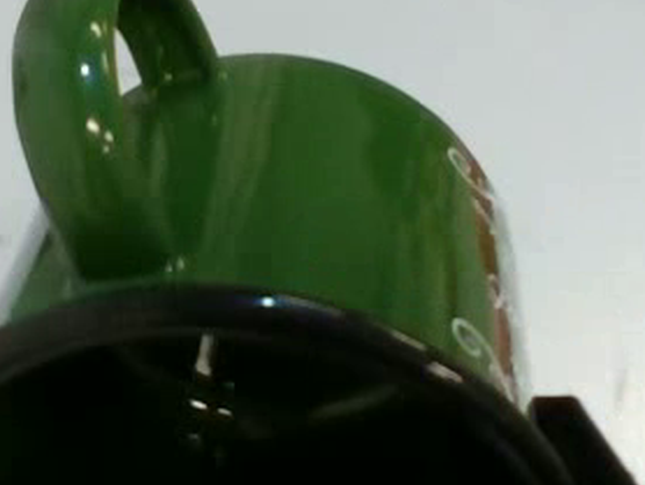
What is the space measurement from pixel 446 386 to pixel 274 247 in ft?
0.076

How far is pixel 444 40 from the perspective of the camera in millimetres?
589

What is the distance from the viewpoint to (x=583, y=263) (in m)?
0.506

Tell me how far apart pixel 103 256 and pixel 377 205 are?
37mm

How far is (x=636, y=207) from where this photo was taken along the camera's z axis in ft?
1.710

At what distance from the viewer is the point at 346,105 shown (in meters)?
0.184

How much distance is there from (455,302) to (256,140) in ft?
0.109

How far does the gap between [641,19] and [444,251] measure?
45.1 centimetres

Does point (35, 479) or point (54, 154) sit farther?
point (35, 479)

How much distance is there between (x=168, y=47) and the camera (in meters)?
0.181

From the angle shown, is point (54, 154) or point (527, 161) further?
point (527, 161)

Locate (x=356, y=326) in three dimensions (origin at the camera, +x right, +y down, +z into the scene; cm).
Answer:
(0.3, 0.8, 13.8)

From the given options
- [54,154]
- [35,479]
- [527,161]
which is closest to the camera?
[54,154]

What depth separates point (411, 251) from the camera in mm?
158

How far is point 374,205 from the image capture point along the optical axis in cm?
16.3

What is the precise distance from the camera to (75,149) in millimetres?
136

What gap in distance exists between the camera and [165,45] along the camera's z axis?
181 mm

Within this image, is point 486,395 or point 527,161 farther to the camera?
point 527,161

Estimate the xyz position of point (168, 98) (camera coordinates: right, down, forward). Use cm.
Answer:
(-2.0, -1.9, 18.0)

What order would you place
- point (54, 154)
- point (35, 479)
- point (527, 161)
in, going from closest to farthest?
point (54, 154), point (35, 479), point (527, 161)

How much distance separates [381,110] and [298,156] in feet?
0.076

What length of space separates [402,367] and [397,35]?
1.527 ft

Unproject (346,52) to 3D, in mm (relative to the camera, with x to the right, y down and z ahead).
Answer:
(10, -80, 588)
